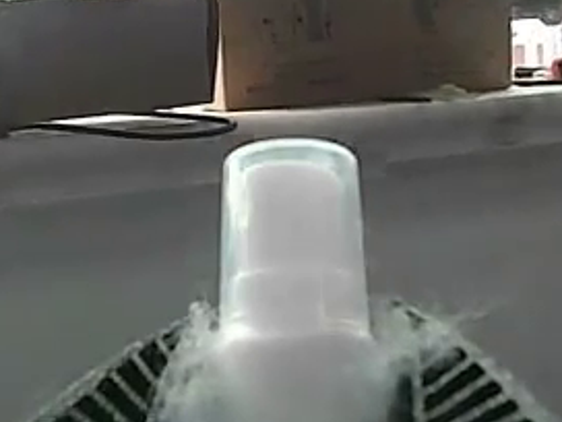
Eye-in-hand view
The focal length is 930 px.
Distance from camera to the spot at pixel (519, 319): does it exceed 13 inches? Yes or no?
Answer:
yes
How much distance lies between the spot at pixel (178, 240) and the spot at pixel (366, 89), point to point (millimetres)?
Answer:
152 millimetres
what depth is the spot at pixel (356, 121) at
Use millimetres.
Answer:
497 millimetres
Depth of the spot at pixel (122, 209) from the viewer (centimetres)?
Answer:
45.1 centimetres
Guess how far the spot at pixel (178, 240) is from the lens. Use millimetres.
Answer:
470 millimetres
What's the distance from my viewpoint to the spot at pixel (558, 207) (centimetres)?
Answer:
58.9 centimetres
